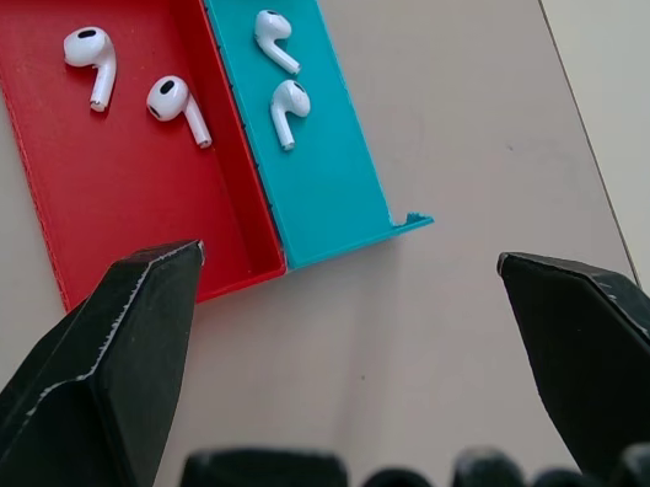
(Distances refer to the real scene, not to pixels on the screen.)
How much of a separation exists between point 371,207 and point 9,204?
0.151 meters

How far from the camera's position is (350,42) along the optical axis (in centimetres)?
25.3

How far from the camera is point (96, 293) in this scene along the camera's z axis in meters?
0.069

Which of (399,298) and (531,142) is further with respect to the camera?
(531,142)

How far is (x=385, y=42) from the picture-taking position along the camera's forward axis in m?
0.265

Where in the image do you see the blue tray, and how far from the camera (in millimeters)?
(352, 201), 231 millimeters

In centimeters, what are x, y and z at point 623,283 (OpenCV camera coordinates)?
(4.5, 0.6, 7.3)

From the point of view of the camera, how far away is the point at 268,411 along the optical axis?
0.638 feet

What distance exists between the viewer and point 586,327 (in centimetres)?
7.5

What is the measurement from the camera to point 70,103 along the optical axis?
0.182 meters

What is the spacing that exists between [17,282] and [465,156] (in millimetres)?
225

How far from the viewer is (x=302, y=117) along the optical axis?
0.744ft

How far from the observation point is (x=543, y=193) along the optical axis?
300mm

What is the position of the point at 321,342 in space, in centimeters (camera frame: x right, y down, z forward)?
(-0.2, 4.3, 21.1)

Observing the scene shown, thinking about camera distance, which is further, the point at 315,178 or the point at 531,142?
the point at 531,142

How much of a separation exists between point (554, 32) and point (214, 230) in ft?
0.958

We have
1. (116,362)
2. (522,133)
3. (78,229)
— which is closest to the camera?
(116,362)

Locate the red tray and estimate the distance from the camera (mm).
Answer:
(46, 218), 171 mm

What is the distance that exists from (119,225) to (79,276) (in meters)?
0.023
